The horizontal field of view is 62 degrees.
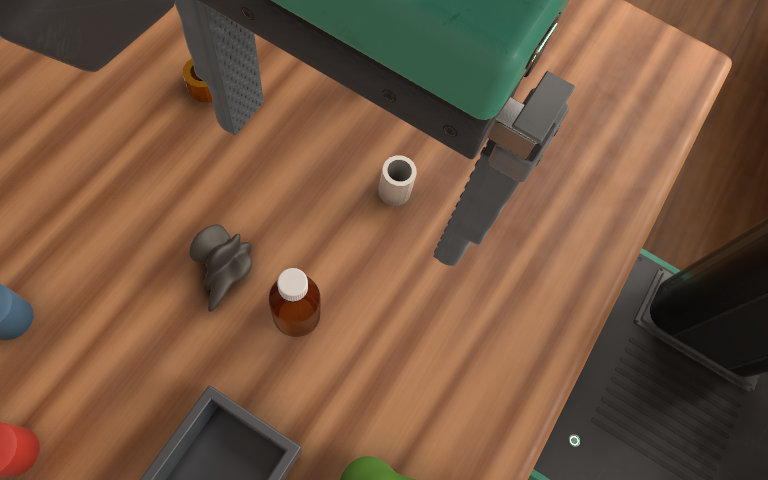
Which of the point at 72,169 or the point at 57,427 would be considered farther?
the point at 72,169

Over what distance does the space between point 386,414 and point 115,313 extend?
28.6cm

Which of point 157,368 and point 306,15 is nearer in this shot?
point 306,15

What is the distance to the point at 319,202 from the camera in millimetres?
703

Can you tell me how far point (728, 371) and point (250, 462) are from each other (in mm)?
988

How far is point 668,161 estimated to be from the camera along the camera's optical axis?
2.508ft

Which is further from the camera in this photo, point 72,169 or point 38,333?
point 72,169

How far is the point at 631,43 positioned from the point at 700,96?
0.109 metres

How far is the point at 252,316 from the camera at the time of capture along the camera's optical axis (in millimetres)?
651

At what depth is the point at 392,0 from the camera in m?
0.155

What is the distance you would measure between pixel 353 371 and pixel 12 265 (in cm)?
35.9

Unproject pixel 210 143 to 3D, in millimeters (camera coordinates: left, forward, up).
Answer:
(193, 717, 107)

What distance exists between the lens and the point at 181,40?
0.763m

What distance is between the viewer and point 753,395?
3.990ft

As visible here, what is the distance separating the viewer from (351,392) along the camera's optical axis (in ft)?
2.074

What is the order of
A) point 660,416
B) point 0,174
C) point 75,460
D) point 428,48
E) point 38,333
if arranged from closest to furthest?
point 428,48, point 75,460, point 38,333, point 0,174, point 660,416

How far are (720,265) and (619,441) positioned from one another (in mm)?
367

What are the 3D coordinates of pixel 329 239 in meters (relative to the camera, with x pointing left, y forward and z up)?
(0.058, 0.689, 0.001)

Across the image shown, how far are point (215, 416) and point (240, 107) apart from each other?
0.394 m

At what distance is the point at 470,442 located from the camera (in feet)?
2.052

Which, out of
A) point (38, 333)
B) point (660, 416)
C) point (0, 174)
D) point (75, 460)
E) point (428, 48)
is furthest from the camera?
point (660, 416)

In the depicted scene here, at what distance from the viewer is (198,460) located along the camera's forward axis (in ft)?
1.940

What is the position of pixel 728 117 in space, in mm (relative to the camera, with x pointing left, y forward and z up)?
(-942, 1761, 335)
